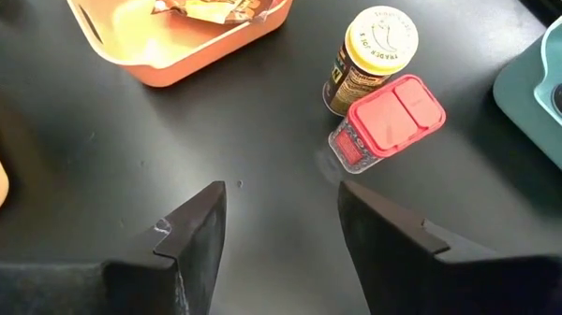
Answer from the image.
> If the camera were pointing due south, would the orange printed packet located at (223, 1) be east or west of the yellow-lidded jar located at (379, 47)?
East.
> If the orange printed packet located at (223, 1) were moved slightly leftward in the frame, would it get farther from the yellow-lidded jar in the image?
Yes.
